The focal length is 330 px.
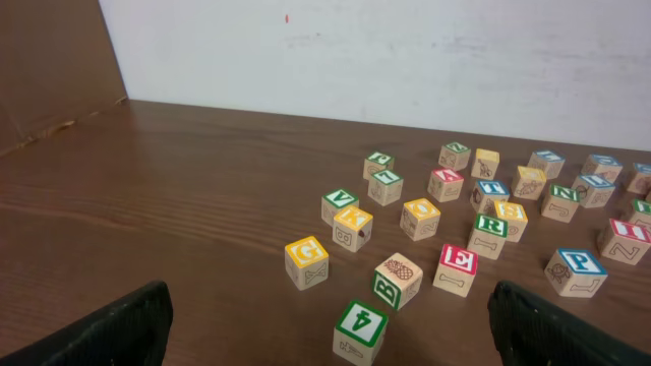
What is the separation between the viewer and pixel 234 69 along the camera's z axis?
0.613m

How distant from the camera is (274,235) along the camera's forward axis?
1.151ft

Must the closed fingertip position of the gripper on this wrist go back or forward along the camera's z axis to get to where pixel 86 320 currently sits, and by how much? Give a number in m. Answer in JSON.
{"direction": "back", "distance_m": 0.026}

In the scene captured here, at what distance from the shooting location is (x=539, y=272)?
1.042ft

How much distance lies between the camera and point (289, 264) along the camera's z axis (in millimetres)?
296

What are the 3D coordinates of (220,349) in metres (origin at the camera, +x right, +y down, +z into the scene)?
(-0.081, 0.125, 0.246)

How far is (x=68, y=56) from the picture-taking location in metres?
0.554

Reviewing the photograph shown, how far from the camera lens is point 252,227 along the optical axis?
1.184 feet

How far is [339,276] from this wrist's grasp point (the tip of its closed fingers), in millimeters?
220

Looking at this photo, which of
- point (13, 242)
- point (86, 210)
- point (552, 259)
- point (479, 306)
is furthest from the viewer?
point (86, 210)

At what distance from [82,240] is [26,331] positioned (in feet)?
0.339

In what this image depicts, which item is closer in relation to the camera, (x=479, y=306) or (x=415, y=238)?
(x=479, y=306)

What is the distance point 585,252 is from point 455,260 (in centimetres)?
12.6

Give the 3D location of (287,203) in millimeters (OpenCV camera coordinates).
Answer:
(-49, 25, 398)

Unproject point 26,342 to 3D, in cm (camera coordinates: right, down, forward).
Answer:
(-22.6, 12.0, 24.7)

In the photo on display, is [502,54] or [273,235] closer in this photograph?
[273,235]

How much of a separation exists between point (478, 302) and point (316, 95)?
1.453 feet

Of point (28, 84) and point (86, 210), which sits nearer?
point (86, 210)

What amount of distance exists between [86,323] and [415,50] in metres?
0.561

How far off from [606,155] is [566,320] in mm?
615

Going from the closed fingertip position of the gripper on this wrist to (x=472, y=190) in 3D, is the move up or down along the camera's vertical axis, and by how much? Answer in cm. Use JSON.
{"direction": "up", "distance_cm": 2.4}

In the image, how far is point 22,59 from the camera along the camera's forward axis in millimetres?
491

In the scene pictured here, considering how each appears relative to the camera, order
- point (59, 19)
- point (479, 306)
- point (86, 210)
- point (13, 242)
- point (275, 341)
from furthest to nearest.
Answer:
point (59, 19) > point (86, 210) > point (13, 242) > point (479, 306) > point (275, 341)

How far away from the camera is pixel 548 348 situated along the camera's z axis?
71mm

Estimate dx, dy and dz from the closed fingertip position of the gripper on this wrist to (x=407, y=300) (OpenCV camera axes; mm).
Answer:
(69, 66, 185)

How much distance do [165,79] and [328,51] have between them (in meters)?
0.335

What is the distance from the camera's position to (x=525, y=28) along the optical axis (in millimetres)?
489
